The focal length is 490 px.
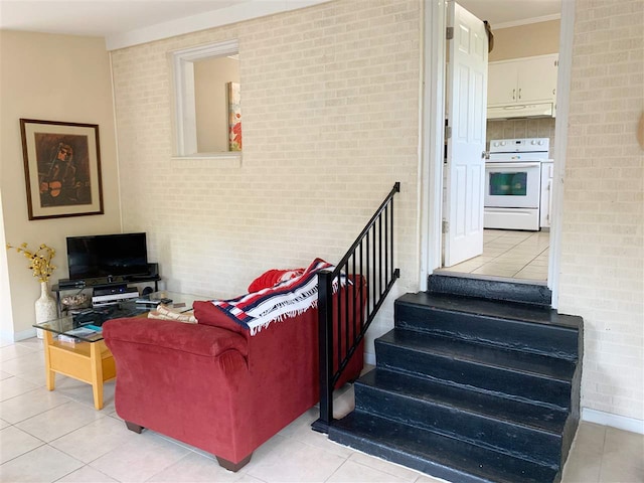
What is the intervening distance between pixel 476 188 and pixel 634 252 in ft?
5.06

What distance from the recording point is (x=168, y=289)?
16.7 feet

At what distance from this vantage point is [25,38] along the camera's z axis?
435 cm

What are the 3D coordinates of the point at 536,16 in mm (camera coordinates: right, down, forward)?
(2540, -2659, 5844)

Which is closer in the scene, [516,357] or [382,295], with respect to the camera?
[516,357]

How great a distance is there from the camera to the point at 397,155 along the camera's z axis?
3.50 metres

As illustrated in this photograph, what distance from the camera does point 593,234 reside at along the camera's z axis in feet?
9.44

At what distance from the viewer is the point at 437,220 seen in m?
3.52

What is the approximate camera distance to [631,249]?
2773 millimetres

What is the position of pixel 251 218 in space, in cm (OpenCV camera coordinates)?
(-63, -20, 436)

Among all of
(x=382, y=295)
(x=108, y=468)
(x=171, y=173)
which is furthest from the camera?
(x=171, y=173)

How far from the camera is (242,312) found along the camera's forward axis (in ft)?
7.98

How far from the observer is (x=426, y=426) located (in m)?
2.68

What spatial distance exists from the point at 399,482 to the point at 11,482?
192 cm

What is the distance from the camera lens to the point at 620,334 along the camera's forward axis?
112 inches

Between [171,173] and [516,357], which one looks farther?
[171,173]

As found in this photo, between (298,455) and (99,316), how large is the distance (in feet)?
6.31

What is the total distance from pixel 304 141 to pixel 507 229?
327cm

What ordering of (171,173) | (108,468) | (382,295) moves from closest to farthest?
(108,468) < (382,295) < (171,173)

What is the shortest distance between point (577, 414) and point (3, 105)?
16.2 ft

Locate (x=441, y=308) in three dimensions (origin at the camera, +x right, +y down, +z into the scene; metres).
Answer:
(0.76, 0.42, 3.13)

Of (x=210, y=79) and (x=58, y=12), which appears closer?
(x=58, y=12)

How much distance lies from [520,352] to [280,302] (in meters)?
1.42
